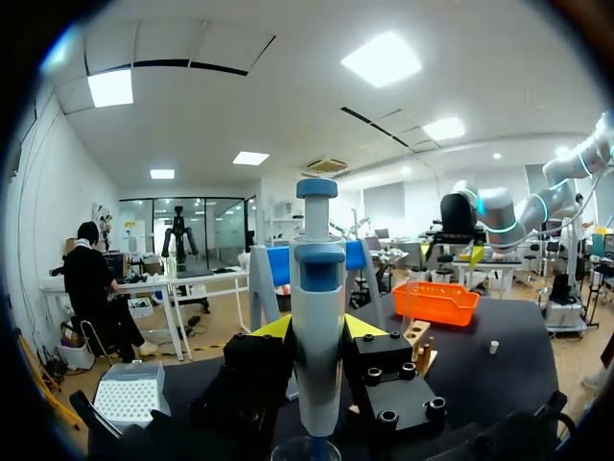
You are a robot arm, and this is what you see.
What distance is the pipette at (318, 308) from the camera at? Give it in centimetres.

Approx. 9 centimetres.

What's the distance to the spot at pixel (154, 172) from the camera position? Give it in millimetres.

Approx. 3214 millimetres.

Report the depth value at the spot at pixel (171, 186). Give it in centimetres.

Approx. 445 centimetres.

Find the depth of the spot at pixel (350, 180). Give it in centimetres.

Approx. 512 centimetres.

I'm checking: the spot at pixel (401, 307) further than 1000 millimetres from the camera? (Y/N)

N.

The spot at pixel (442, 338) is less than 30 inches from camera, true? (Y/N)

Y.

